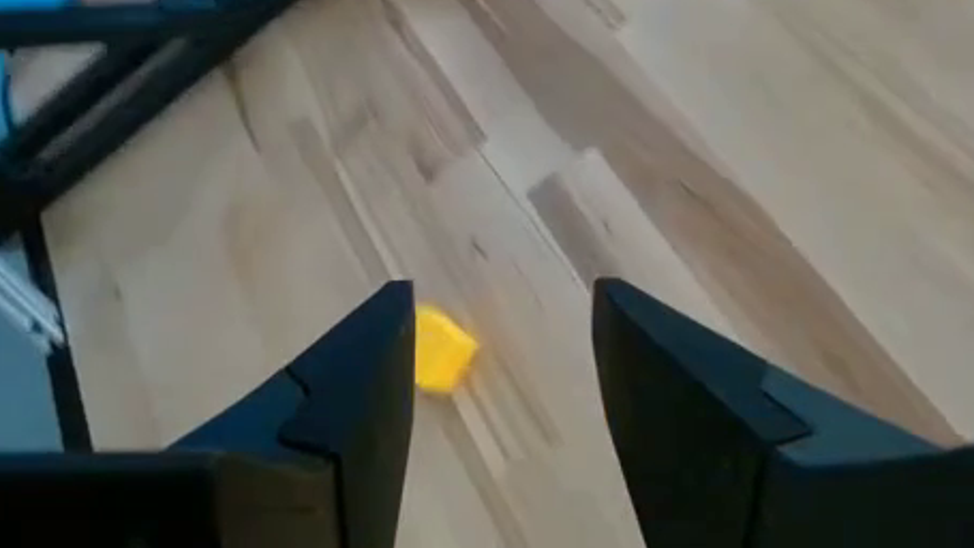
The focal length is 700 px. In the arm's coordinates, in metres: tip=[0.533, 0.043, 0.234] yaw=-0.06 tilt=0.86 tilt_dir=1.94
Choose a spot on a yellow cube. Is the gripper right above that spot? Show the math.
Yellow cube: pixel (444, 352)
Where the gripper would land: (704, 420)
Offset right in the image ≈ -0.112 m
Offset up in the image ≈ 0.034 m
Image right, in the arm's axes = (cos(yaw), sin(yaw)) = (cos(-0.06), sin(-0.06)) = (0.998, -0.060)
Image up, in the arm's axes = (-sin(yaw), cos(yaw)) = (0.060, 0.998)
Move = offset right * image right + offset up * image up = -0.112 * (0.998, -0.060) + 0.034 * (0.060, 0.998) = (-0.110, 0.041) m
New position = tip + move = (0.533, 0.043) + (-0.110, 0.041) = (0.423, 0.084) m
Distance to move = sqrt((-0.110)^2 + 0.041^2) = 0.117 m
Lined up (within 0.02 m)? 0.117 >= 0.02, so no
